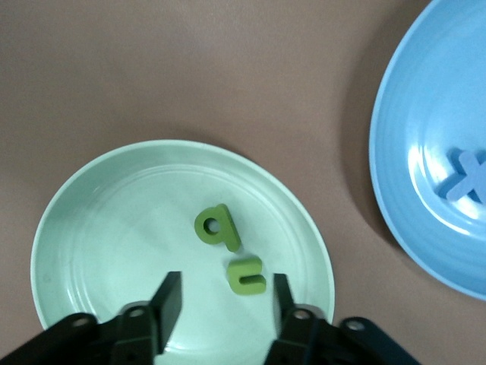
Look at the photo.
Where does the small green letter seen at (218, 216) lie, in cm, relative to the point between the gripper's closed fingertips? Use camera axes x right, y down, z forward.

(-0.7, -4.2, 2.7)

